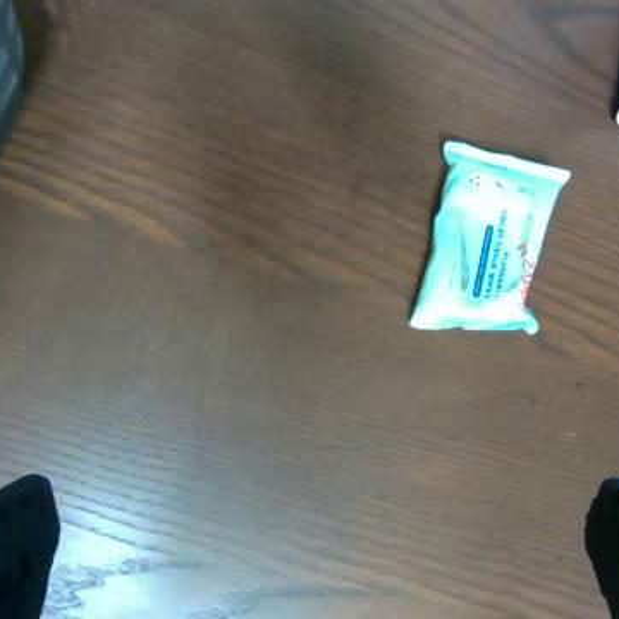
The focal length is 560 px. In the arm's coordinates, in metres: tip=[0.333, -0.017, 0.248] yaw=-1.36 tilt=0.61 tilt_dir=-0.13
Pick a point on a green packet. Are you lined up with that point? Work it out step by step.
Green packet: at (504, 188)
Spot straight below the gripper: (219, 412)
Error right in the image ≈ 0.179 m
Error up in the image ≈ 0.147 m
Image right, in the arm's axes = (cos(yaw), sin(yaw)) = (cos(-1.36), sin(-1.36)) = (0.209, -0.978)
Image up, in the arm's axes = (-sin(yaw), cos(yaw)) = (0.978, 0.209)
Move = error right · image right + error up · image up = 0.179 · (0.209, -0.978) + 0.147 · (0.978, 0.209) = (0.181, -0.144) m
New position = tip + move = (0.333, -0.017) + (0.181, -0.144) = (0.514, -0.161) m
Distance to move = √(0.181² + (-0.144)²) = 0.231 m
Lined up (within 0.02 m)? 0.231 ≥ 0.02, so no
